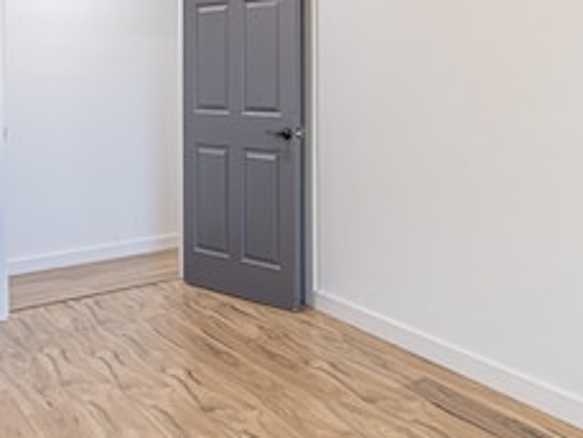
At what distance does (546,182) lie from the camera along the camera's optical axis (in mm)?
2531

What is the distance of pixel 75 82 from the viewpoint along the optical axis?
510 centimetres

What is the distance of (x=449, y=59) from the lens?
9.58 feet

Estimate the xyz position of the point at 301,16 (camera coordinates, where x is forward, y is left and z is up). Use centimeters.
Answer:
(382, -6, 112)

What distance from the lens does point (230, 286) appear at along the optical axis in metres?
4.38

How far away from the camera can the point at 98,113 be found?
523 cm

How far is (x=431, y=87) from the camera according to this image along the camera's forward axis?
3.04m

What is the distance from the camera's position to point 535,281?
2.64m

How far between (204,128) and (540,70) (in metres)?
2.43

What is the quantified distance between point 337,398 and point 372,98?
1.39m

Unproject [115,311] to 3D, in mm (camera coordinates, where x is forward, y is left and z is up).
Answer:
(4214, 882, -455)

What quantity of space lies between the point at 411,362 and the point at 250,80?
181 cm

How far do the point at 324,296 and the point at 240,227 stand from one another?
2.18 ft

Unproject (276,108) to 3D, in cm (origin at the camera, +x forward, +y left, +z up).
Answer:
(392, 6, 62)

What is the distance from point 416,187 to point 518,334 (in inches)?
32.7

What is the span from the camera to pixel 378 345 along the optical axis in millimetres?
3475

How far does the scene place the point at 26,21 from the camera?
490 centimetres

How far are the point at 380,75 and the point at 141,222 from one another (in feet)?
8.82
